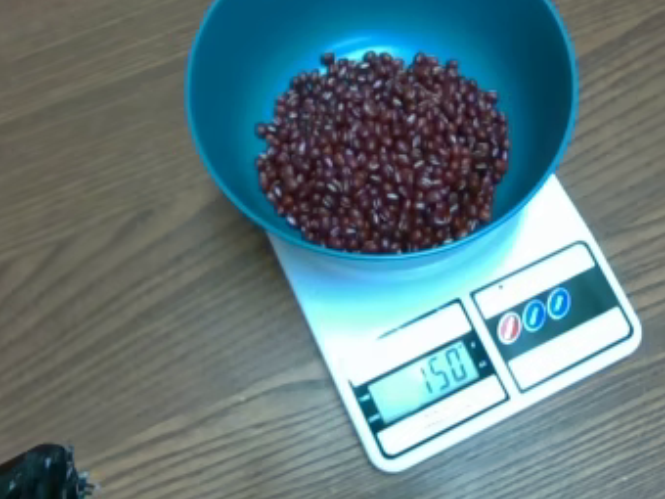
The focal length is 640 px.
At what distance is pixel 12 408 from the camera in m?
0.344

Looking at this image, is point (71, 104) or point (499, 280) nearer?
point (499, 280)

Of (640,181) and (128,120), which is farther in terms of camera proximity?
(128,120)

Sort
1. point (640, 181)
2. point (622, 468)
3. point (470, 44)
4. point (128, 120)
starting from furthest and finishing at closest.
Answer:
point (128, 120) > point (640, 181) > point (470, 44) > point (622, 468)

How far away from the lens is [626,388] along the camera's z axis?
316 millimetres

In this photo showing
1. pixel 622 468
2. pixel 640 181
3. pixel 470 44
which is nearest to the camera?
pixel 622 468

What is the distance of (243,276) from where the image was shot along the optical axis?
357 millimetres

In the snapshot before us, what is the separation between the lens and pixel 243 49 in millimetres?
311

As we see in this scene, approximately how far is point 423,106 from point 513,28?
57 mm

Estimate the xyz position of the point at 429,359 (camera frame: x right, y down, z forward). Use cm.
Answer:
(4.9, 5.5, 31.3)

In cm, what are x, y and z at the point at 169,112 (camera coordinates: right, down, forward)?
(-9.8, -8.3, 39.9)

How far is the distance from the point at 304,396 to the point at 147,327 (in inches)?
3.68

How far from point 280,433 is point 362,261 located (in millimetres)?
118

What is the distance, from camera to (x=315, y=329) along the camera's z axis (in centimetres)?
32.2

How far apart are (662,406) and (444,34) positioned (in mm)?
225

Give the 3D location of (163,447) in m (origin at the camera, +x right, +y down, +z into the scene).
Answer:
(-0.085, 0.100, 0.330)

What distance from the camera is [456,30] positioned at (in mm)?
330

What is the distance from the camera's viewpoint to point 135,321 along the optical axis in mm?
354

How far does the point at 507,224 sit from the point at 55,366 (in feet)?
0.822

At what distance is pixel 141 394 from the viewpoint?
34.0cm

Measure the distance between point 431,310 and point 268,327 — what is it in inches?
3.49

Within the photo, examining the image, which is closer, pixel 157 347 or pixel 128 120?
pixel 157 347

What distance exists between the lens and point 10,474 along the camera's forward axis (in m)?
0.085
